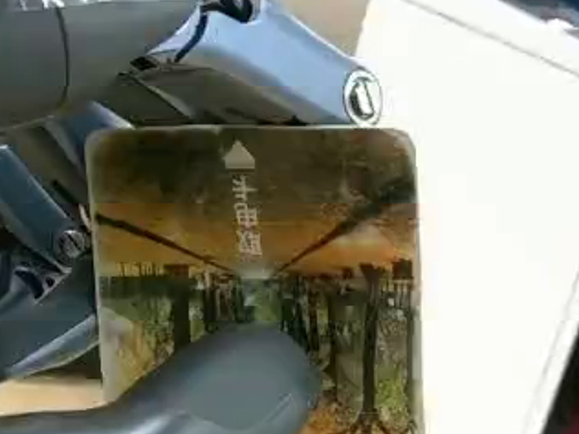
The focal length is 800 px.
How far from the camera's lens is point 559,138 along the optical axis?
42.4cm

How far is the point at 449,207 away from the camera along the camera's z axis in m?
0.39

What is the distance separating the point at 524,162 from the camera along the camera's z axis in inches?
16.30

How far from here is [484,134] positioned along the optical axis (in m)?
0.39

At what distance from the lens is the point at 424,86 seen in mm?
366

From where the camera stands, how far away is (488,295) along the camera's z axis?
1.394ft

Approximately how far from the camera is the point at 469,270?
0.41 m

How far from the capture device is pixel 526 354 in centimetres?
45.5
